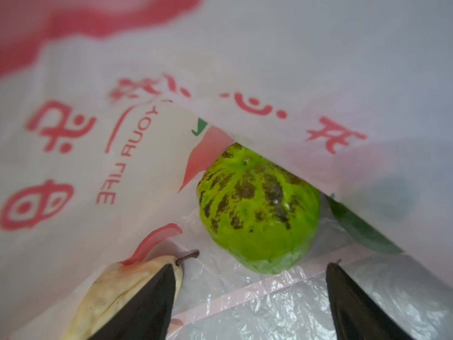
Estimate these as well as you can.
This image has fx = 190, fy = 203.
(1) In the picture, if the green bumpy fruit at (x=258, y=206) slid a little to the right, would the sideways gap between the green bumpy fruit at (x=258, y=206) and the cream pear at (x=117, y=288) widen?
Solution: Yes
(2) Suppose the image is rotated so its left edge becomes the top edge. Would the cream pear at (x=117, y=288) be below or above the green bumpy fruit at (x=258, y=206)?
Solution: Above
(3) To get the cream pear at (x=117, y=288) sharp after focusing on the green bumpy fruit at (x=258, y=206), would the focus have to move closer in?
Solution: No
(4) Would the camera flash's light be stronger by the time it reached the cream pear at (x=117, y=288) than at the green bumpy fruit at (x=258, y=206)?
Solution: No
